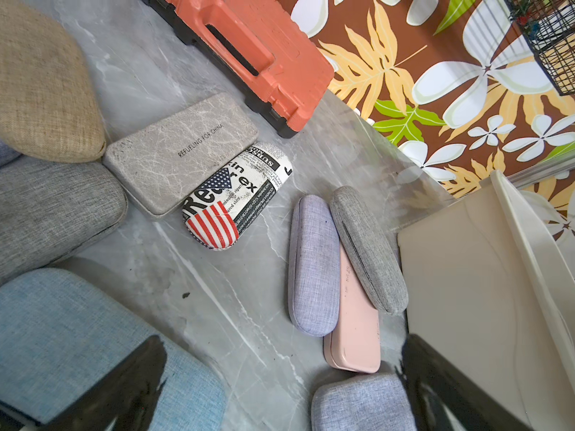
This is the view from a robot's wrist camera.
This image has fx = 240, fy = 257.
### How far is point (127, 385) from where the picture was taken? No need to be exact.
0.07 m.

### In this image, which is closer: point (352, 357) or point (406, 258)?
Point (352, 357).

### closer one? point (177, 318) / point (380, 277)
Point (177, 318).

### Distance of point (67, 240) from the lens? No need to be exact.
0.15 m.

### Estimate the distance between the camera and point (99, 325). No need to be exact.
0.15 m.

